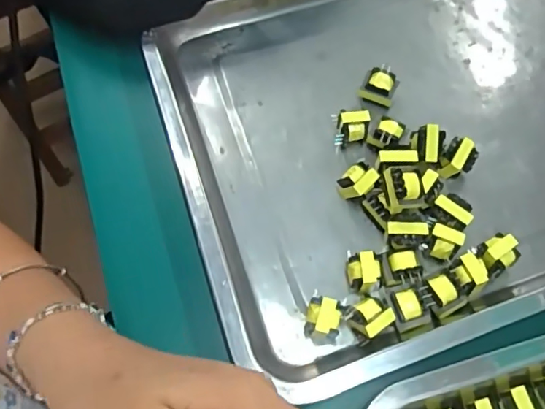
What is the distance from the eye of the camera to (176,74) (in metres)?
0.373

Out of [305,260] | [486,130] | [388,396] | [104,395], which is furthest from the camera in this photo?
[486,130]

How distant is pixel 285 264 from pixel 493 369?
0.430 ft

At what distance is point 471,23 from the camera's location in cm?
38.8

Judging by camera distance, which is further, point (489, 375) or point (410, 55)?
point (410, 55)

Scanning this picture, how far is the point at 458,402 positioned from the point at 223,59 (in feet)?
0.908

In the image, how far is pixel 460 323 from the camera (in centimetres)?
27.8

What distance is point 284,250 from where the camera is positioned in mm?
322

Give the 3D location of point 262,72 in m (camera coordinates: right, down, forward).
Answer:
(-0.006, -0.098, 0.381)

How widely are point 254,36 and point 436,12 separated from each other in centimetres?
14.7

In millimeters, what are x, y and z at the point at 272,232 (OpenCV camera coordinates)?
(1, 17, 327)

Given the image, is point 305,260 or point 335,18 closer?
point 305,260

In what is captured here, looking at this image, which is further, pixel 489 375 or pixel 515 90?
pixel 515 90

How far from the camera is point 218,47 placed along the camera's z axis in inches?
15.26

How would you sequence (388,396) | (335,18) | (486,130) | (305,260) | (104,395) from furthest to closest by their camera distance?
(335,18) > (486,130) > (305,260) > (388,396) > (104,395)

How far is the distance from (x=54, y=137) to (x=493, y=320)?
3.726 ft

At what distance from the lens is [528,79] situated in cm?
37.5

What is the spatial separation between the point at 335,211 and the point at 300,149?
5.2 cm

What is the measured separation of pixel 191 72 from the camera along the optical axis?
37.9 cm

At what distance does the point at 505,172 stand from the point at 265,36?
0.667ft

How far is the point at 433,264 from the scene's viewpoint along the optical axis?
30.7cm

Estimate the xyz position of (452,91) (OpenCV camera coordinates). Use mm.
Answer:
(135, -84, 370)

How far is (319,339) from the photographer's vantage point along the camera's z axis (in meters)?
0.297
